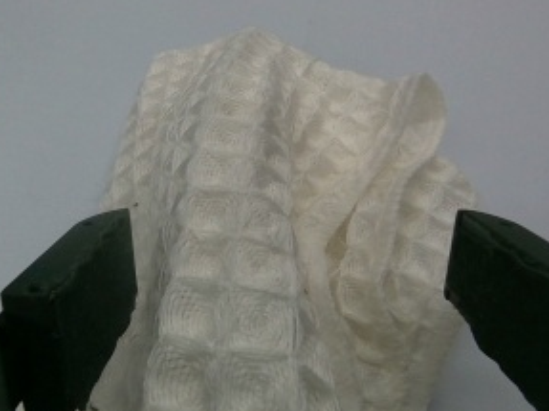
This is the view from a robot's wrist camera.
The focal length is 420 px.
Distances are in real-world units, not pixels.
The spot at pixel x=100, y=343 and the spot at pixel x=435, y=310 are 77 mm apart.
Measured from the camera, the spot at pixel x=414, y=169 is 118 mm away.
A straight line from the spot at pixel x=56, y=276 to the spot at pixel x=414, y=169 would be 93 mm long.
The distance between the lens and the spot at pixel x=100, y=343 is 76 mm.
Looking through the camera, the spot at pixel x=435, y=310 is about 103 mm away.
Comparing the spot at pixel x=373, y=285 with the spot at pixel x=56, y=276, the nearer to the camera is the spot at pixel x=56, y=276.
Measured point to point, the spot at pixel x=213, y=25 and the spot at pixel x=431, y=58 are 114 mm apart.
